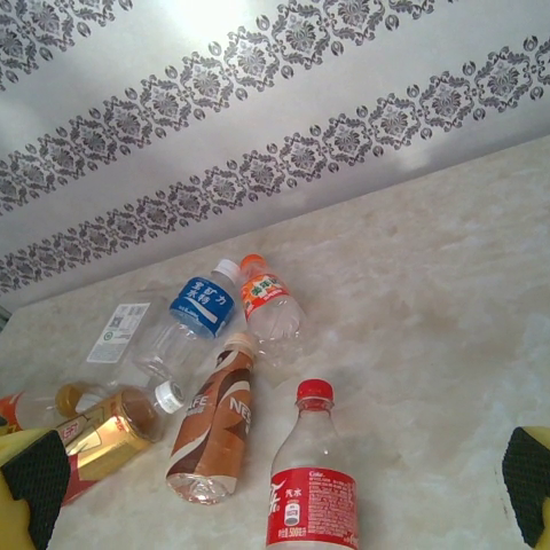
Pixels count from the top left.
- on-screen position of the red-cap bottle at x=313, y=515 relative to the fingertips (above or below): Below.
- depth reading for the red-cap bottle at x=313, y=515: 0.28m.
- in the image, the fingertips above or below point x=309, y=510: Above.
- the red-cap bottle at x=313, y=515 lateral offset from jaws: Right 0.02m.
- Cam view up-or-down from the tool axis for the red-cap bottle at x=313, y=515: Down.
